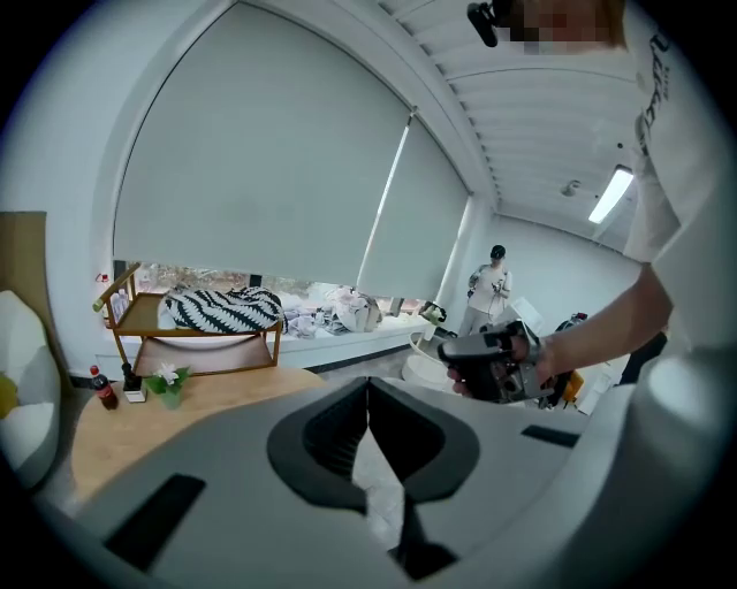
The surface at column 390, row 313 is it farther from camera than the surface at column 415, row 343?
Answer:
yep
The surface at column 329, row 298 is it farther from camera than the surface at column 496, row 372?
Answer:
yep
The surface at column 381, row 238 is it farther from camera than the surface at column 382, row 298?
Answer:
nope
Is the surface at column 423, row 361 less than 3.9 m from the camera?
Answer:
yep
